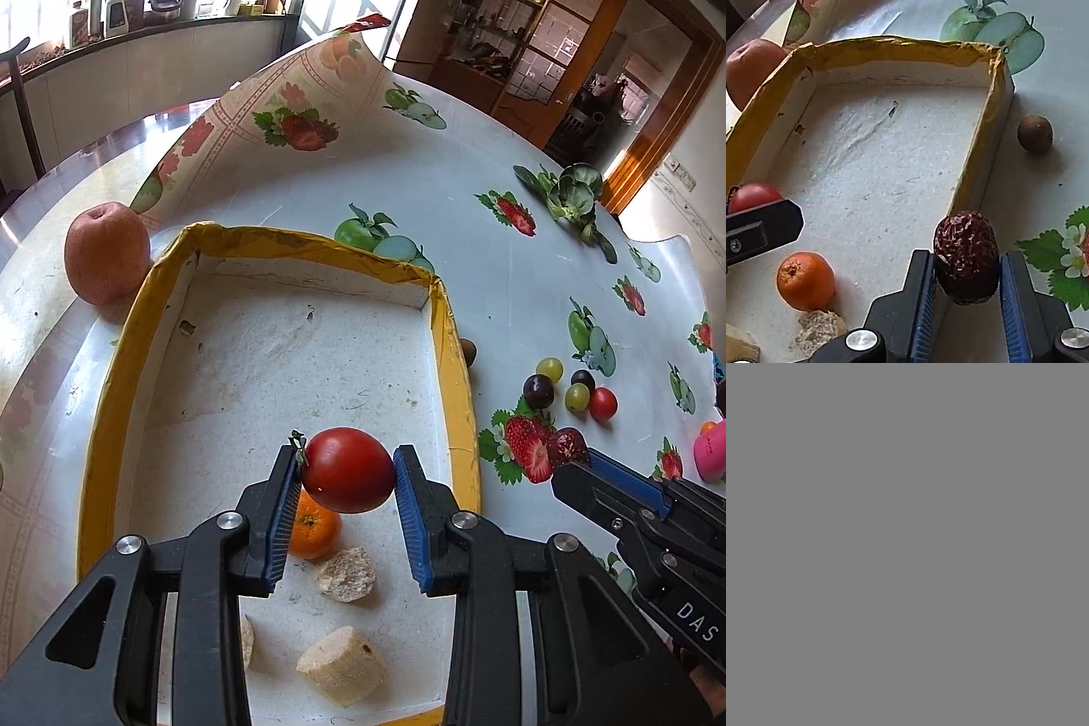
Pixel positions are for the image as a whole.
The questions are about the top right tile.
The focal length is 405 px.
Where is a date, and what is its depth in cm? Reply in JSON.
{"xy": [964, 255], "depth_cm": 11.9}
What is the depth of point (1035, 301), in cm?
9.1
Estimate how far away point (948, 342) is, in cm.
19.3
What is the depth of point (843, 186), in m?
0.27
